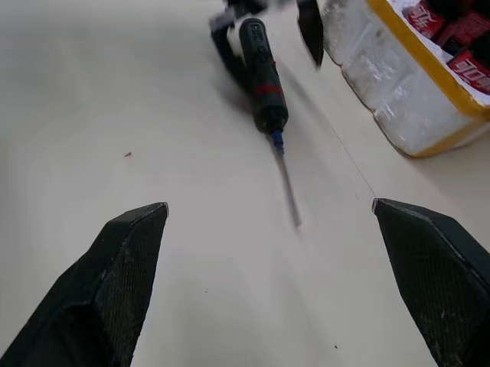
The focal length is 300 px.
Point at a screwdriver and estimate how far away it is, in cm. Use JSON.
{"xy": [271, 114], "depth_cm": 29.4}
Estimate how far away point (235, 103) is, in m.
0.32
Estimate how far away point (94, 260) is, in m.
0.06
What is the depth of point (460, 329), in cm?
6.2
